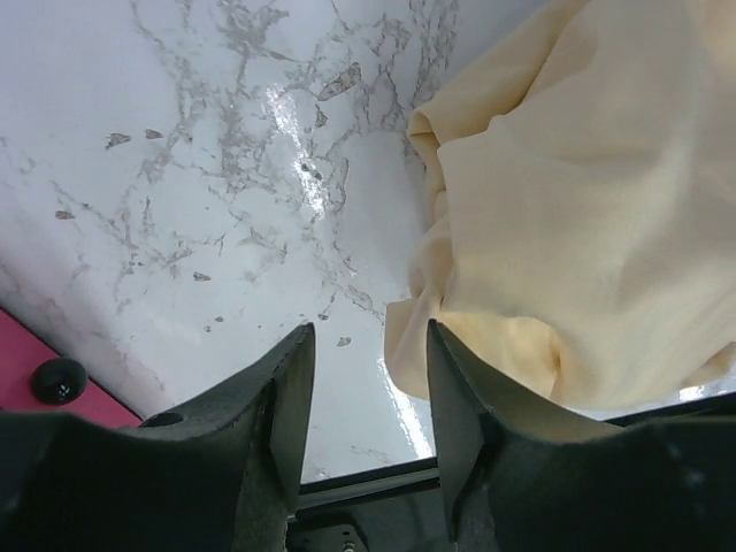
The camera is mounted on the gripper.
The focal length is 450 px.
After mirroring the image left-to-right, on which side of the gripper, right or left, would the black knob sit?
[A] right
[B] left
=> [A] right
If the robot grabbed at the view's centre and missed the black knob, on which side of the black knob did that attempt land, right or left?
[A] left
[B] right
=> [B] right
